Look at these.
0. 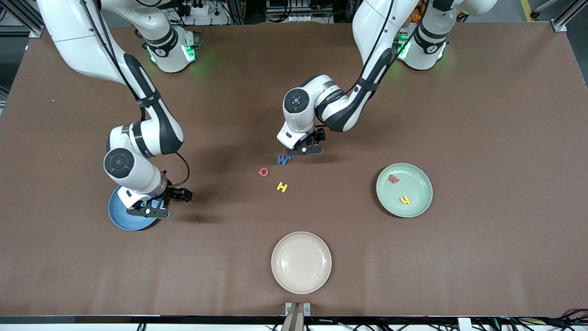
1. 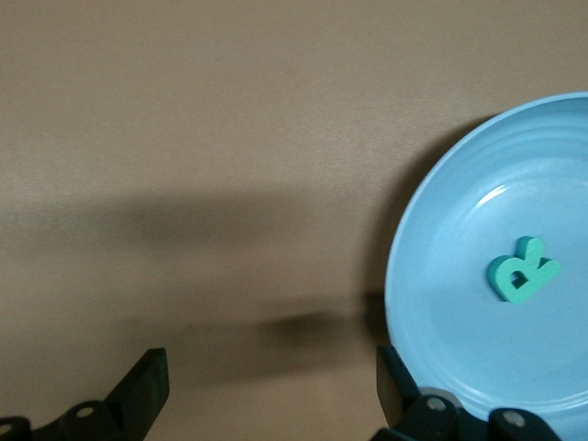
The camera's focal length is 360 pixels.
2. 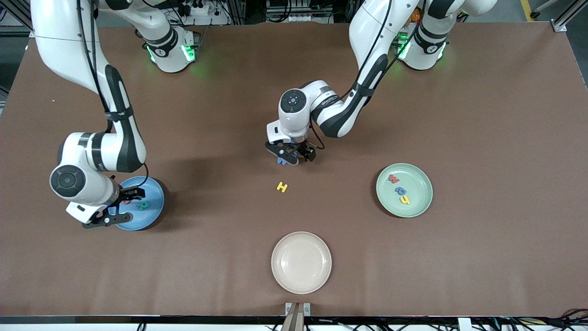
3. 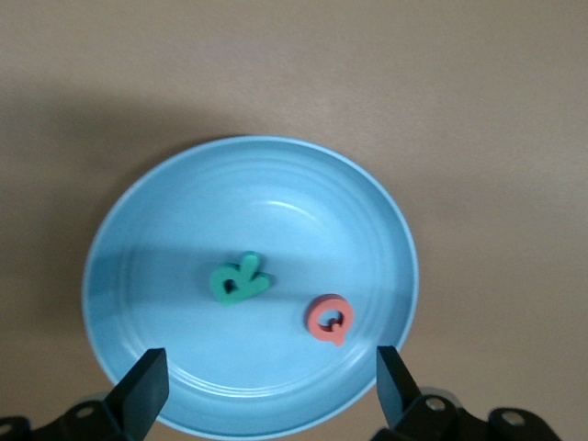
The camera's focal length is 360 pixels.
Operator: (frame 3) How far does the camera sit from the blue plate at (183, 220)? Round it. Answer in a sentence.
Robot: The blue plate at (183, 220) appears at a camera distance of 21 centimeters.
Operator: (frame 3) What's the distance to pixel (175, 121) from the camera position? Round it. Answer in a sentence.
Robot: The camera sees pixel (175, 121) at a depth of 20 centimeters.
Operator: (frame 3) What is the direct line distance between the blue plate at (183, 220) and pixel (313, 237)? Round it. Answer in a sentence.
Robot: Going straight from the blue plate at (183, 220) to pixel (313, 237) covers 8 centimeters.
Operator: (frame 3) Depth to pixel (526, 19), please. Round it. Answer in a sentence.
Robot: Relative to the camera, pixel (526, 19) sits at a depth of 22 centimeters.
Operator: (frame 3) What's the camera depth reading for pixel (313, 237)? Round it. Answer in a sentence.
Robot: Pixel (313, 237) lies at roughly 23 centimeters from the camera.
